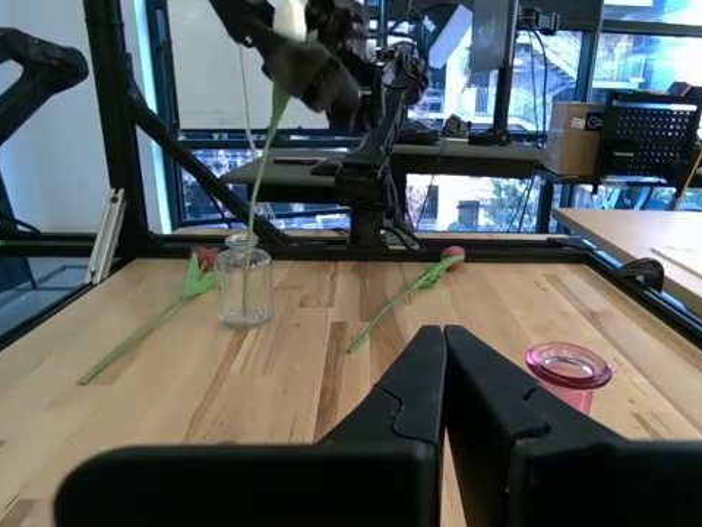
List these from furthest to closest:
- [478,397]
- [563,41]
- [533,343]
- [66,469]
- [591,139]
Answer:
[563,41]
[591,139]
[533,343]
[66,469]
[478,397]

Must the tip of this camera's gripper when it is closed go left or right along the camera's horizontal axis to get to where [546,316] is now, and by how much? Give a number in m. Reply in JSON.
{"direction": "right", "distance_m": 0.222}

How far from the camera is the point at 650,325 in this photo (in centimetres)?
53.8

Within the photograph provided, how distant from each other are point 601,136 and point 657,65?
1796mm

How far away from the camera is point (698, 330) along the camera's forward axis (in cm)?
49.7

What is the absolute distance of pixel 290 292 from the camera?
2.134 feet

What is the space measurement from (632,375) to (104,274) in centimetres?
67.7

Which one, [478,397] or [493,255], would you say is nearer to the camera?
[478,397]

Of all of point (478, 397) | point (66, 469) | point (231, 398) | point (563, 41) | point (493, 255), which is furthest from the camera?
point (563, 41)

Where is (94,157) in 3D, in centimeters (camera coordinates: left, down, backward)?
(170.8, -71.1, -335.3)

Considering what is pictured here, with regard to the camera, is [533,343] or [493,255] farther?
[493,255]

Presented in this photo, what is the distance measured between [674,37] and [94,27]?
4.125 meters

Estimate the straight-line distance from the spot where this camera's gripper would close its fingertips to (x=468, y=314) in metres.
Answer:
0.491

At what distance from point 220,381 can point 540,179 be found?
2.818 m

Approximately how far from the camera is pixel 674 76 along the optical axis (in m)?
3.404

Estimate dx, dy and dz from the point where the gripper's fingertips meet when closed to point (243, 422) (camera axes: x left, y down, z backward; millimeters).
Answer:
(107, 109, -282)

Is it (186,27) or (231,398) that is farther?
(186,27)

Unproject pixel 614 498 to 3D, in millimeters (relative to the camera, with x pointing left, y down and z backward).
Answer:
(-20, 18, -34)

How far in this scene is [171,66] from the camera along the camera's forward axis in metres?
3.083

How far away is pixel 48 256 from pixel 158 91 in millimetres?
2662

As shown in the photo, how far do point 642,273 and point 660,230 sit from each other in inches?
17.61

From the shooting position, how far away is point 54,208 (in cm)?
344.2

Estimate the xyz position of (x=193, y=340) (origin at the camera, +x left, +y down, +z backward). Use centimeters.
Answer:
(16.5, 8.2, -52.2)

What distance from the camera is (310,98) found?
50.0cm

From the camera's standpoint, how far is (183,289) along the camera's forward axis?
65.5 cm

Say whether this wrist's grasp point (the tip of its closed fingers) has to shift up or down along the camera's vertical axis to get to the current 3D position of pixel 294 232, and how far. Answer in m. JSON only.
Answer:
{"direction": "up", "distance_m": 0.076}

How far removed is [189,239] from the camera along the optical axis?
2.688ft
